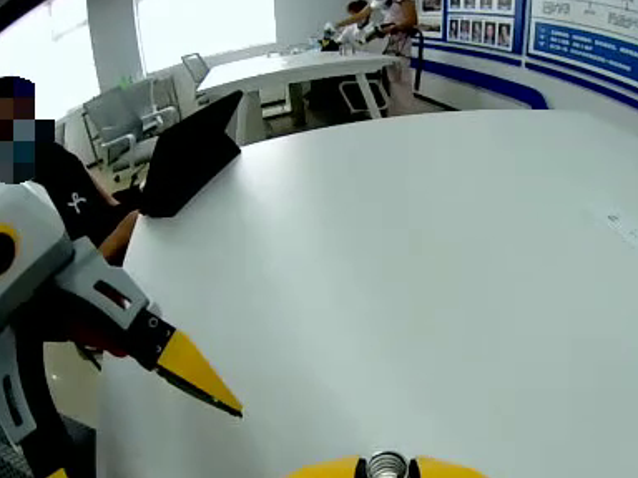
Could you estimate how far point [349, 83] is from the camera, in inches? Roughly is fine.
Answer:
roughly 84in
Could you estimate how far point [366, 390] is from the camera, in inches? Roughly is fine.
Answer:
roughly 8in
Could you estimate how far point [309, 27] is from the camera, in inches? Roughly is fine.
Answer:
roughly 150in
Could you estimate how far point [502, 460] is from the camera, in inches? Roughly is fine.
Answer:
roughly 6in
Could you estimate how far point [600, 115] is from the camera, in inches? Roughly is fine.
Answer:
roughly 65in
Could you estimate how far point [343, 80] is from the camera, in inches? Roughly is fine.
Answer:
roughly 86in
